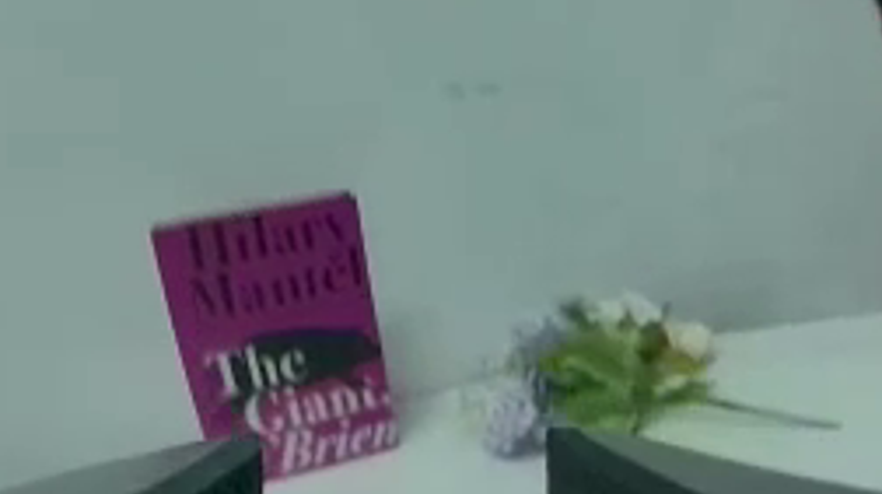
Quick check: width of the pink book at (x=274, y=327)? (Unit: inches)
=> 6.3 in.
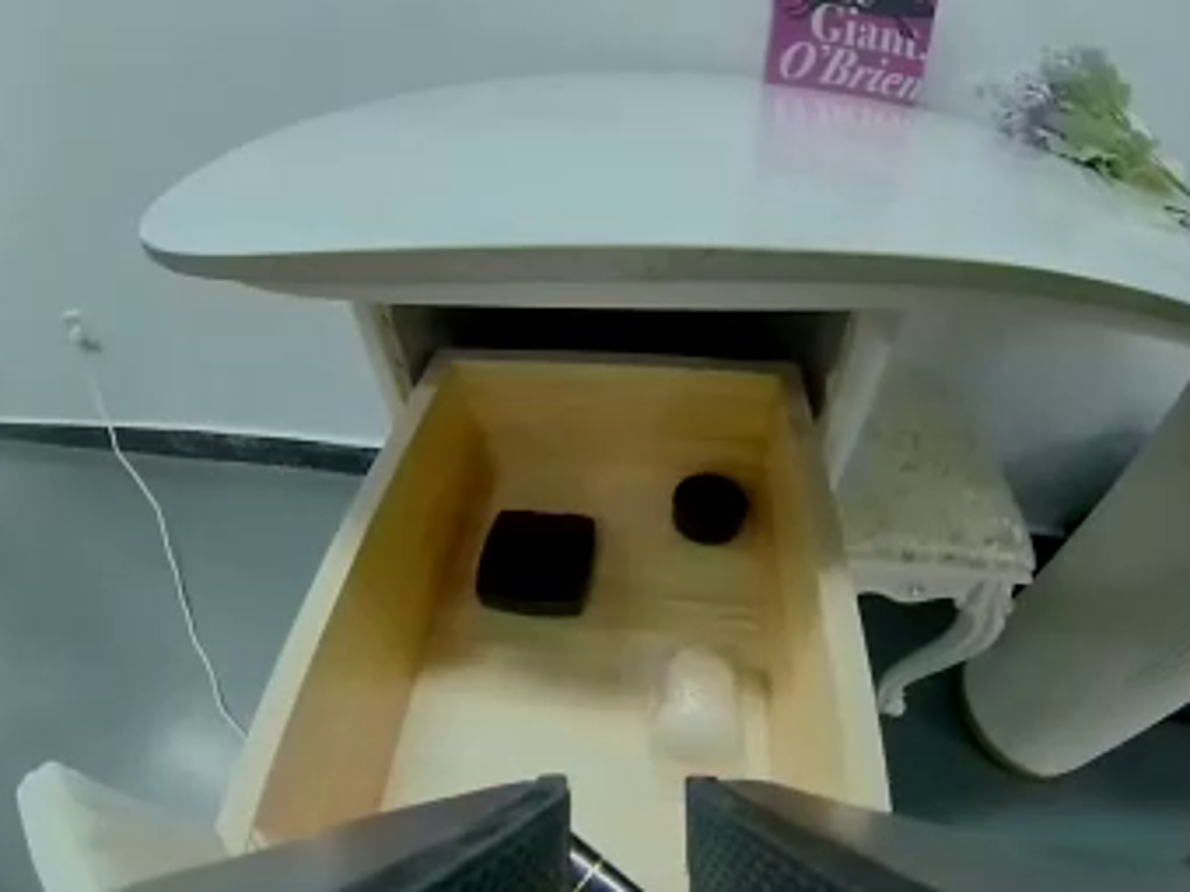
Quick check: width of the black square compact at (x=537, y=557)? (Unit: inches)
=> 2.7 in.
